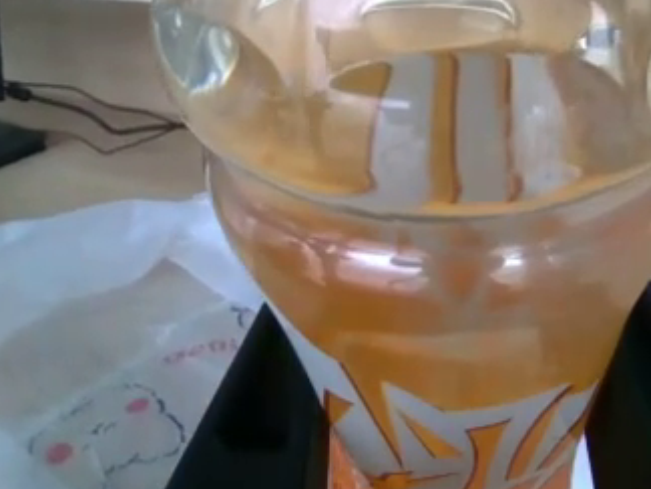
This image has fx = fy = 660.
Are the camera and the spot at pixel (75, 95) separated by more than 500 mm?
Yes.
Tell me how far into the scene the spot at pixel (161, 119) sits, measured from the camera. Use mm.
789 mm.
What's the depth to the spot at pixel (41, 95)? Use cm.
87.9 cm.
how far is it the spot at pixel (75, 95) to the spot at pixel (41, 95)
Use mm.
46 mm.
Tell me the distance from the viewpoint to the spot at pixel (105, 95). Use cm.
85.6 cm.
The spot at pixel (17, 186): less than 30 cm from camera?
No.
